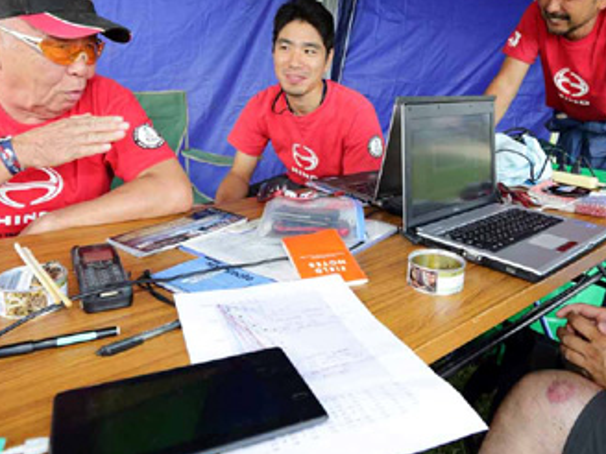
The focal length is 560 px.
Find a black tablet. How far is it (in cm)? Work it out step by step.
Position in the image: (172, 419)
Edge pixels: (50, 453), (305, 386)
Size in the image = sqrt((305 - 50)**2 + (453 - 386)**2) = 264 px
True size ~ 22.5 cm
Distance = focal length * true size / size in the image = 560 * 22.5 / 264 = 47.7 cm
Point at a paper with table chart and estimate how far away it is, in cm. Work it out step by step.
Position in the image: (339, 377)
Edge pixels: (180, 299), (431, 447)
Size in the image = sqrt((431 - 180)**2 + (447 - 299)**2) = 291 px
True size ~ 28.3 cm
Distance = focal length * true size / size in the image = 560 * 28.3 / 291 = 54.5 cm
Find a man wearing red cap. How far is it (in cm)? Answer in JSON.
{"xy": [15, 128], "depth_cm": 105.4}
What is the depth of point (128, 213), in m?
0.98
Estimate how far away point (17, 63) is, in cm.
98.9
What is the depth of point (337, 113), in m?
1.58
